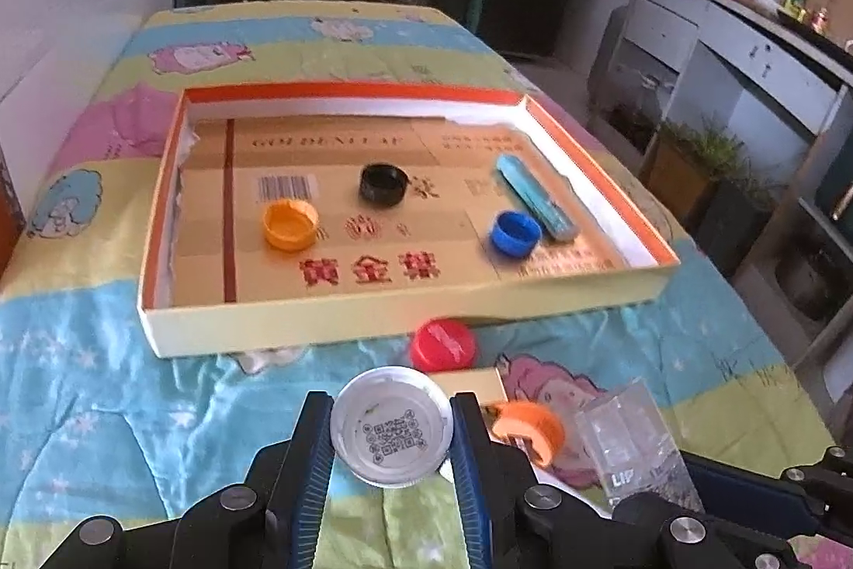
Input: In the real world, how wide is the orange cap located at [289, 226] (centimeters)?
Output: Measured across, the orange cap located at [289, 226] comes to 3.2 cm.
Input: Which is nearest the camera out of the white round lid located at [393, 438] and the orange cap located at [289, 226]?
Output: The nearer to the camera, of the white round lid located at [393, 438] and the orange cap located at [289, 226], is the white round lid.
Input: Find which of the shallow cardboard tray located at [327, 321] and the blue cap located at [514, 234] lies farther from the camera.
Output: Between the shallow cardboard tray located at [327, 321] and the blue cap located at [514, 234], the more distant from the lens is the blue cap.
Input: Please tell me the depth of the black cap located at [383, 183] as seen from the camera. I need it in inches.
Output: The camera is separated from the black cap located at [383, 183] by 11.9 in.
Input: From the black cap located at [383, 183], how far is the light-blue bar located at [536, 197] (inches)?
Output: The straight-line distance between the black cap located at [383, 183] and the light-blue bar located at [536, 197] is 4.2 in.
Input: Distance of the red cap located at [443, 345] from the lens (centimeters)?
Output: The distance between the lens and the red cap located at [443, 345] is 21.7 cm.
